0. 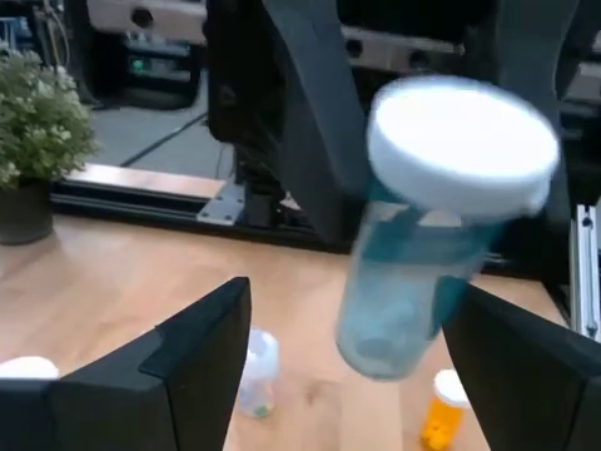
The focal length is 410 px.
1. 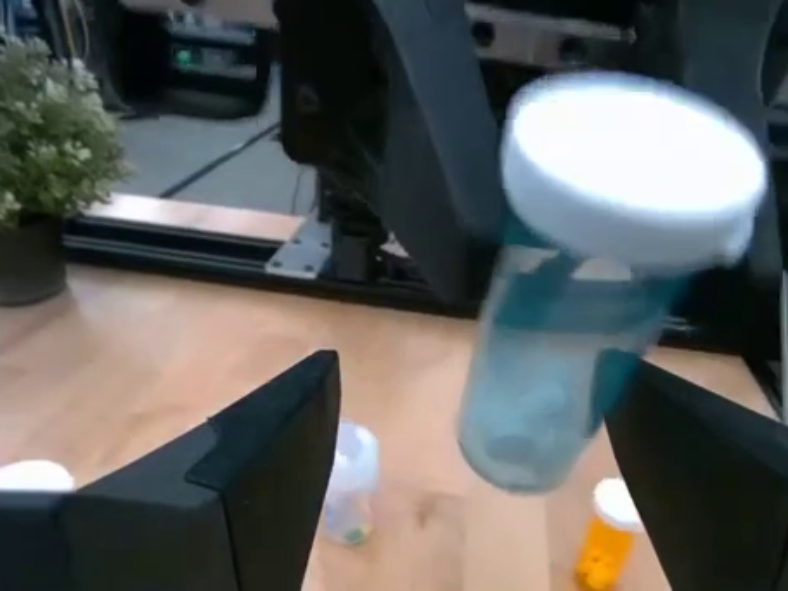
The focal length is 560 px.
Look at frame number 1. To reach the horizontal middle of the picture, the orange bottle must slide left.
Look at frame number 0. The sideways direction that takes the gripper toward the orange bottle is right.
